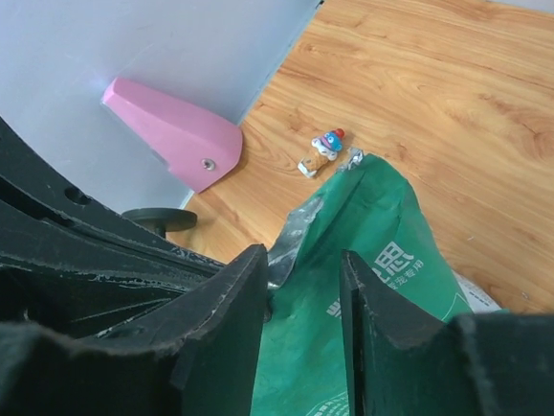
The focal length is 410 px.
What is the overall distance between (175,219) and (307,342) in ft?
1.65

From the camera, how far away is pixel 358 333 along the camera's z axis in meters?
0.07

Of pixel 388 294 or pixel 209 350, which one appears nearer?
pixel 209 350

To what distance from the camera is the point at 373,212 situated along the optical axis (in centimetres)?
14.7

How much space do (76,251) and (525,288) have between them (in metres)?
0.42

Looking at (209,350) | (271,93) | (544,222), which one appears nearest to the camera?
(209,350)

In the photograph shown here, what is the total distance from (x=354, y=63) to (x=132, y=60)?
324mm

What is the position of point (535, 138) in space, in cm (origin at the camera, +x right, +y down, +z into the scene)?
(29.5, -7.9, 43.9)

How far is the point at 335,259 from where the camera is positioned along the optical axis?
15.0 centimetres

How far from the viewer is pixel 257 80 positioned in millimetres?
757

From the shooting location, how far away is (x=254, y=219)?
625 mm

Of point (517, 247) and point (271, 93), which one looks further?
point (271, 93)

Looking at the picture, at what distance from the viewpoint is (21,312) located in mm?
145

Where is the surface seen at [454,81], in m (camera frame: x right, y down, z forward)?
(0.233, -0.165, 0.516)

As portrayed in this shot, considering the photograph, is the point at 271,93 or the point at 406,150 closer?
the point at 406,150

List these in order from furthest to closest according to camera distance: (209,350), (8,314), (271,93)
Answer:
1. (271,93)
2. (8,314)
3. (209,350)

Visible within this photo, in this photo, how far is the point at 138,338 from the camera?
0.07 metres

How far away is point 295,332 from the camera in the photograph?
0.517 ft

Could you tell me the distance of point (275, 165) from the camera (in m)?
0.64

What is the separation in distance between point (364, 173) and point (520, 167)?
385mm

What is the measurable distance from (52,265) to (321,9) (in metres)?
0.68

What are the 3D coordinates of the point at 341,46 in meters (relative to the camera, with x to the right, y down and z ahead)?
(0.103, -0.256, 0.642)

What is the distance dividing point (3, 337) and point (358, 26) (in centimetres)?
68.6
